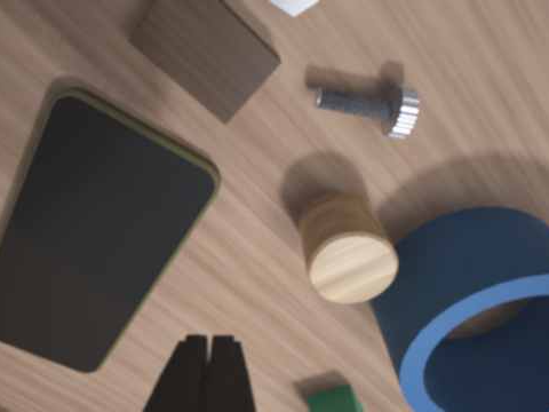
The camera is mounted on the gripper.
Tell me which way, left or right, the TCP should go for the roll of tape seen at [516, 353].
Answer:
right
In this wrist-cam shot, is the cylinder on the left or the right side of the fingers?
Answer:
right
State the lateral offset of the bolt with respect to the gripper tips. Roughly is fine.
Answer:
right: 5 centimeters
Give the horizontal offset in the image from the fingertips to the phone. Roughly is fine.
Answer:
left: 6 centimeters
How far apart are the jaw tips and the block seen at [206, 52]? Roughly is fine.
Answer:
10 centimeters
In 3D, how far are the fingertips from point [455, 84]? Roughly is fine.
Answer:
13 centimeters
